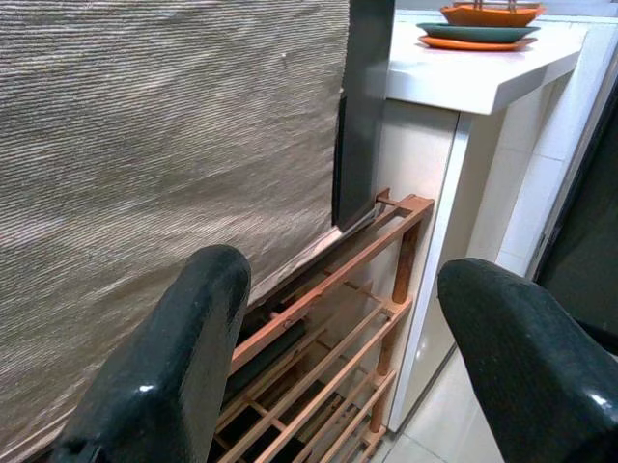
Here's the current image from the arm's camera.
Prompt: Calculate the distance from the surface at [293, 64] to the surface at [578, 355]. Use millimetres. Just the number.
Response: 245

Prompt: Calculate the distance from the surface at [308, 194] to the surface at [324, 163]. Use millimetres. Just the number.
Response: 30

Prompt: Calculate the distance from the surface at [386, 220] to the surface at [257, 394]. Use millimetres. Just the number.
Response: 269

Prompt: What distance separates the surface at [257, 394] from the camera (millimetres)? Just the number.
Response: 484

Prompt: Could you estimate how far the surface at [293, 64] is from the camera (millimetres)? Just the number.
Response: 260

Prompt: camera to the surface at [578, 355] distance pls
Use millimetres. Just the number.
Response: 60

